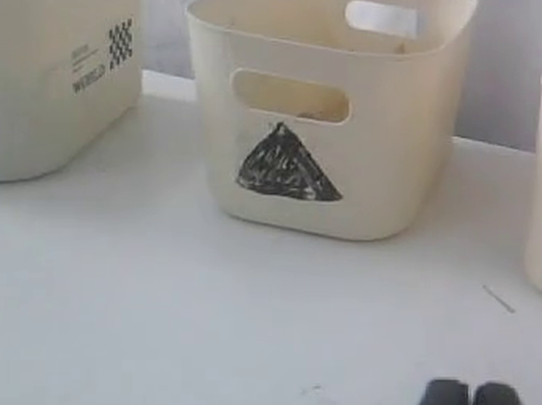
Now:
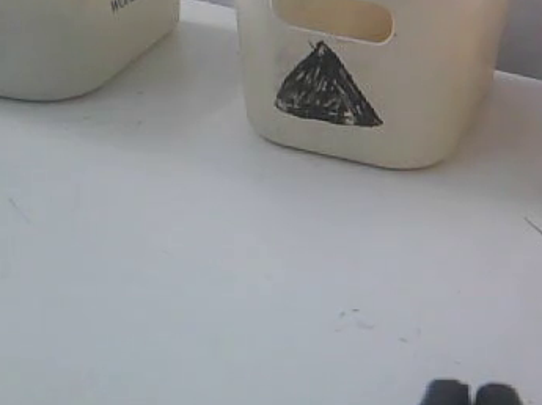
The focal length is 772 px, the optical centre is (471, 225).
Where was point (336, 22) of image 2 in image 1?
[295, 104]
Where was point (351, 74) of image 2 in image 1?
[310, 152]
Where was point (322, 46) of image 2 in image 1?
[282, 127]
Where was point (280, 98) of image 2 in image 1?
[241, 175]
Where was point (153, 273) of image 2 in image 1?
[114, 358]
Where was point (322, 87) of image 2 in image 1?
[283, 164]
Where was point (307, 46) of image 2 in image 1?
[267, 127]
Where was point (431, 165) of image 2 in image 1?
[391, 235]
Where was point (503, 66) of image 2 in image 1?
[462, 133]
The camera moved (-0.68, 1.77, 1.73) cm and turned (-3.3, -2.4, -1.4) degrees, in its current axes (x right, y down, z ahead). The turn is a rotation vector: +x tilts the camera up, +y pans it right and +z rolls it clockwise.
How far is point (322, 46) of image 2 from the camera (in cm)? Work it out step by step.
Same point in image 1: (282, 127)
Lens distortion: small
With the camera's turn undone = (282, 127) rotated by (3.3, 2.4, 1.4) degrees = (317, 78)
Shift in y = 78 - 46 = 32 px
Pixels from centre = 78 - 225 = -147 px
Depth = (focal length * move down - pixels from centre * move ahead) / shift = (772 * 1.77 - (-147) * 1.73) / 32 = (1366.44 - (-254.31)) / 32 = 1620.75 / 32 = 50.6 cm
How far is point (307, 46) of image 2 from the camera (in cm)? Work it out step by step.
Same point in image 1: (267, 127)
Lens distortion: small
With the camera's turn undone = (267, 127) rotated by (3.3, 2.4, 1.4) degrees = (303, 78)
Shift in y = 78 - 46 = 32 px
Pixels from centre = 78 - 225 = -147 px
Depth = (focal length * move down - pixels from centre * move ahead) / shift = (772 * 1.77 - (-147) * 1.73) / 32 = (1366.44 - (-254.31)) / 32 = 1620.75 / 32 = 50.6 cm
